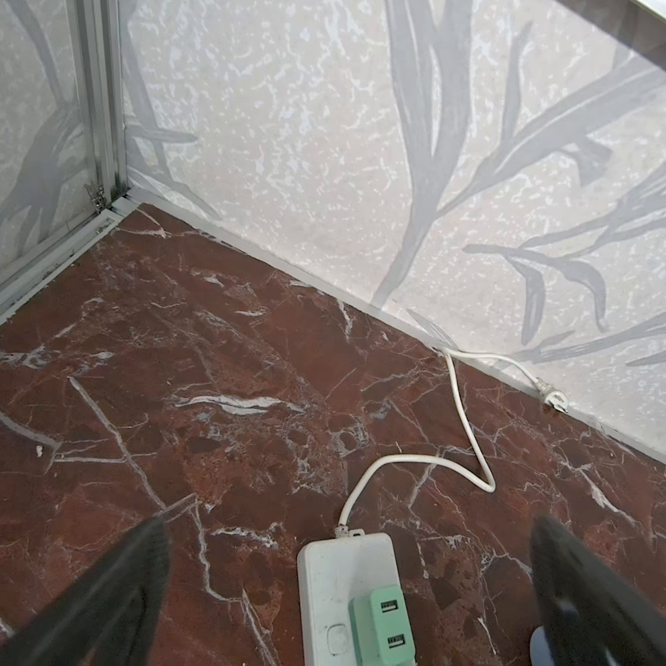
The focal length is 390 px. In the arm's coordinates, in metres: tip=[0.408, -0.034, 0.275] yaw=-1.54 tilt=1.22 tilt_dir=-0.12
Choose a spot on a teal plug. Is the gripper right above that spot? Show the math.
Teal plug: at (379, 612)
Going straight down, the gripper lands at: (207, 640)
Error right in the image ≈ 0.098 m
Error up in the image ≈ 0.010 m
Image right, in the arm's axes = (cos(yaw), sin(yaw)) = (cos(-1.54), sin(-1.54)) = (0.031, -1.000)
Image up, in the arm's axes = (-sin(yaw), cos(yaw)) = (1.000, 0.031)
Move = error right × image right + error up × image up = 0.098 × (0.031, -1.000) + 0.010 × (1.000, 0.031) = (0.013, -0.098) m
Goal = tip + move = (0.408, -0.034) + (0.013, -0.098) = (0.421, -0.132) m
Distance to move = √(0.013² + (-0.098)²) = 0.099 m
Lined up (within 0.02 m)? 0.099 ≥ 0.02, so no
